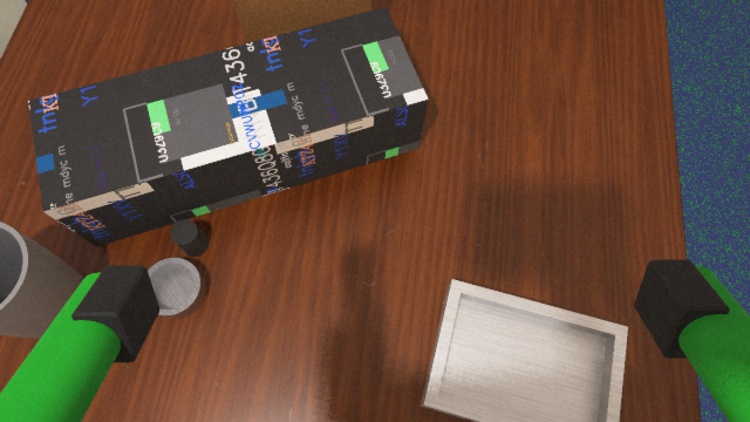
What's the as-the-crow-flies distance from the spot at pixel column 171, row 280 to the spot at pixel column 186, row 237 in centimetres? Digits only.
3.5

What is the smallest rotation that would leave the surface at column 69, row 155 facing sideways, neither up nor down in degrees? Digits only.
90

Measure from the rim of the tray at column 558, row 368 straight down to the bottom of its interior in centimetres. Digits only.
1.3

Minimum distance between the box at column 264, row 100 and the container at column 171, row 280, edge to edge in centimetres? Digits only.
3.1

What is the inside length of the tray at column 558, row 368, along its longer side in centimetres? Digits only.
9.9

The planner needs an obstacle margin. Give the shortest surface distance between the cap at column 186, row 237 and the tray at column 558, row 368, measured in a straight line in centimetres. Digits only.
16.6

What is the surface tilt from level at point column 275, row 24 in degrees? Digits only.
90

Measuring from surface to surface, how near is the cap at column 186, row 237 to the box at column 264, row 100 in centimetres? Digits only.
1.2

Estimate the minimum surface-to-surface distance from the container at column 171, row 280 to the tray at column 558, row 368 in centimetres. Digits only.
15.3

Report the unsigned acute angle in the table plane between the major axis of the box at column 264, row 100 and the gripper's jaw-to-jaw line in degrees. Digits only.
19

